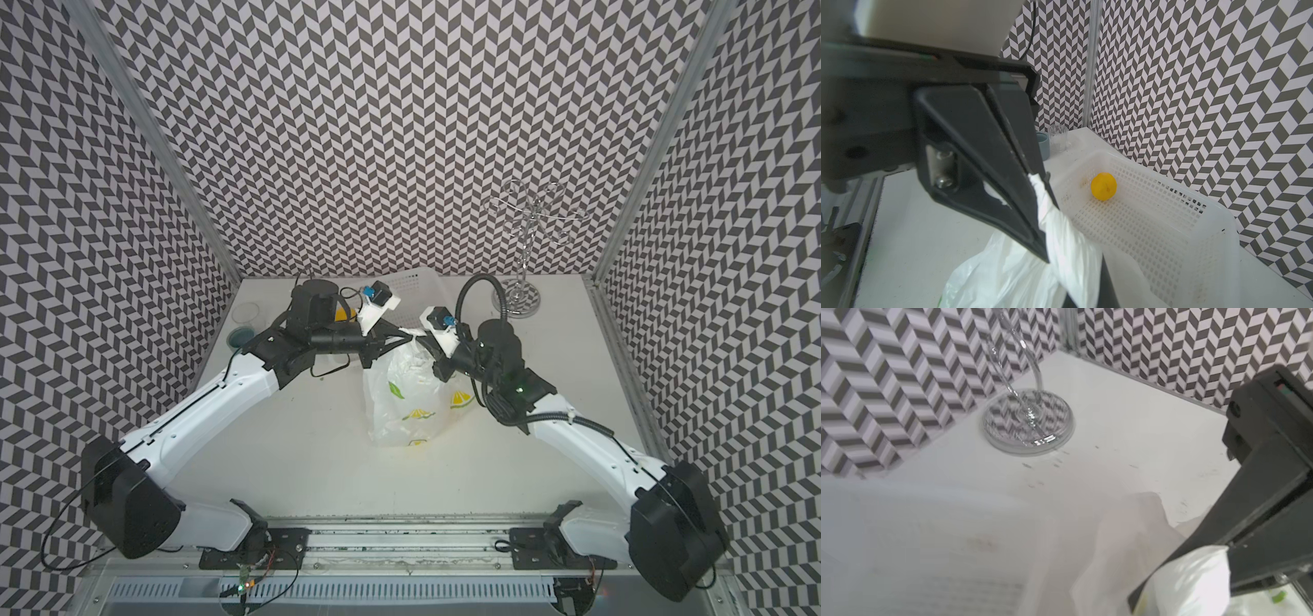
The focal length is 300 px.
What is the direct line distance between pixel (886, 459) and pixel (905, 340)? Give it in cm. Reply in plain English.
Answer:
17.4cm
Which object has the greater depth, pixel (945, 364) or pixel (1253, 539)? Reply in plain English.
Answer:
Probably pixel (945, 364).
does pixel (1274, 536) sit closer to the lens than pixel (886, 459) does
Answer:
yes
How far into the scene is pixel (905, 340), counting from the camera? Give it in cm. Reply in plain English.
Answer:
About 51.1cm.
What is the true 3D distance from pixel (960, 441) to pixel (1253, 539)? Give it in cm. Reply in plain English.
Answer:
Just about 53.6cm.
